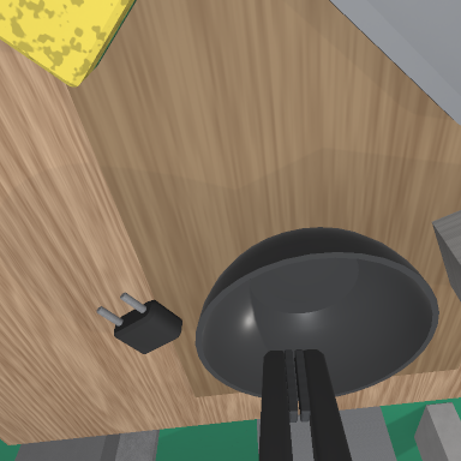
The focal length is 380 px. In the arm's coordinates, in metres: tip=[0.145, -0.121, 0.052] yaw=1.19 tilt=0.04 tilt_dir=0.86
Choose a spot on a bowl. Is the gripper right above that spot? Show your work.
Bowl: pixel (317, 310)
Where the gripper would land: (280, 265)
Offset right in the image ≈ 0.028 m
Offset up in the image ≈ -0.081 m
Image right, in the arm's axes = (cos(yaw), sin(yaw)) = (cos(1.19), sin(1.19)) = (0.372, 0.928)
Image up, in the arm's axes = (-sin(yaw), cos(yaw)) = (-0.928, 0.372)
Move = offset right × image right + offset up × image up = 0.028 × (0.372, 0.928) + (-0.081) × (-0.928, 0.372) = (0.086, -0.004) m
Goal = tip + move = (0.145, -0.121) + (0.086, -0.004) = (0.231, -0.125) m
Distance to move = √(0.086² + (-0.004)²) = 0.086 m
Lined up (within 0.02 m)? 0.086 ≥ 0.02, so no
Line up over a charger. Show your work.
Charger: pixel (144, 324)
Where the gripper would land: (280, 265)
Offset right in the image ≈ -0.073 m
Offset up in the image ≈ -0.071 m
Image right, in the arm's axes = (cos(yaw), sin(yaw)) = (cos(1.19), sin(1.19)) = (0.372, 0.928)
Image up, in the arm's axes = (-sin(yaw), cos(yaw)) = (-0.928, 0.372)
Move = offset right × image right + offset up × image up = -0.073 × (0.372, 0.928) + (-0.071) × (-0.928, 0.372) = (0.039, -0.094) m
Goal = tip + move = (0.145, -0.121) + (0.039, -0.094) = (0.184, -0.215) m
Distance to move = √(0.039² + (-0.094)²) = 0.102 m
Lined up already (within 0.02 m)? 0.102 ≥ 0.02, so no
